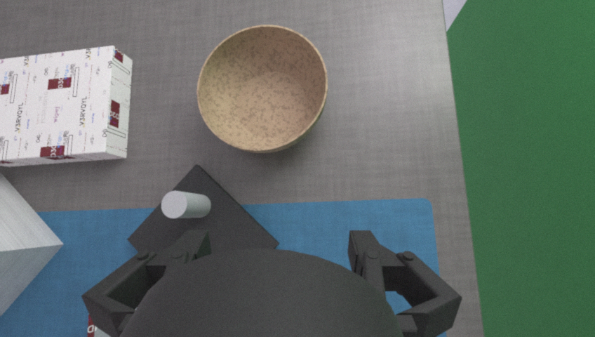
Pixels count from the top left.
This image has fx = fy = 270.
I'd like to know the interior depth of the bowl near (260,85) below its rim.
Approx. 45 millimeters
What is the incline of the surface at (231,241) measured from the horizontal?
Approx. 0 degrees
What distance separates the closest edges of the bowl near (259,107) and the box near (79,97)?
Approx. 111 millimeters
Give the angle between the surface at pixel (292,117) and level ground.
Approx. 0 degrees
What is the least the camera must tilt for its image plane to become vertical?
Approx. 78 degrees
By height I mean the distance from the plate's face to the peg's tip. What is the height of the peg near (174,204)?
Approx. 49 millimeters
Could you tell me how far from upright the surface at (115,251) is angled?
Approx. 90 degrees
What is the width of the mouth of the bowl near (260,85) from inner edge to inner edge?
Approx. 122 millimeters
